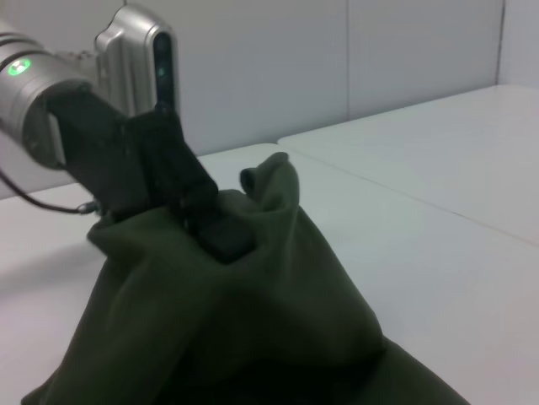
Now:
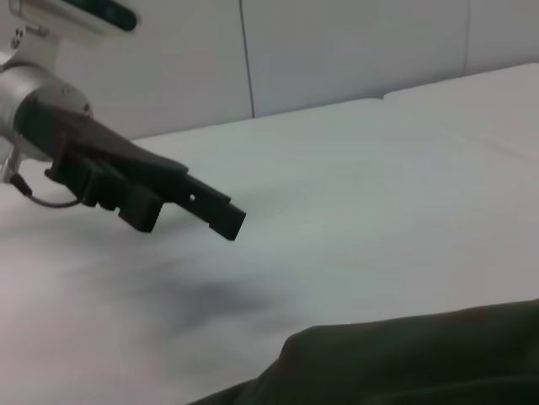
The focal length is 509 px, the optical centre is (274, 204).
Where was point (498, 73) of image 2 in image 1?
[376, 118]
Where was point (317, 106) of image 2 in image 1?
[215, 153]
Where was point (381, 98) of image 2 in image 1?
[276, 143]
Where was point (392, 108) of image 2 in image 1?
[284, 151]
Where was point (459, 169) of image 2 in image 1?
[342, 202]
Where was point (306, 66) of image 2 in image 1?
[202, 115]
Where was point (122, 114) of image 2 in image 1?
[15, 168]
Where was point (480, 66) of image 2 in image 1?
[360, 112]
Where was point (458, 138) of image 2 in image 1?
[342, 176]
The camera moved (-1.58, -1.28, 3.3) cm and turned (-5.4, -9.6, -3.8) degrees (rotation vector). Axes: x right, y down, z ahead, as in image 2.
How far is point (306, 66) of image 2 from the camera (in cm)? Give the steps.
In image 1: (202, 115)
Lens distortion: small
Corrected for the turn = (202, 115) rotated by (5.4, 9.6, 3.8) degrees = (295, 64)
Shift in x = 295 − 306 = -11 px
Pixels from centre = 295 − 274 = 21 px
Depth = (focal length × move right − pixels from centre × move ahead) ÷ shift = (509 × (-1.58) − 21 × 3.3) ÷ (-11) = (-804.22 − 69.3) ÷ (-11) = -873.52 ÷ (-11) = 79.4 cm
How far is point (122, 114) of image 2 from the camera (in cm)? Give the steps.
In image 1: (15, 168)
Lens distortion: small
Corrected for the turn = (15, 168) rotated by (5.4, 9.6, 3.8) degrees = (117, 110)
Shift in x = 117 − 122 = -5 px, too small to triangulate
Depth ≈ 74.1 cm
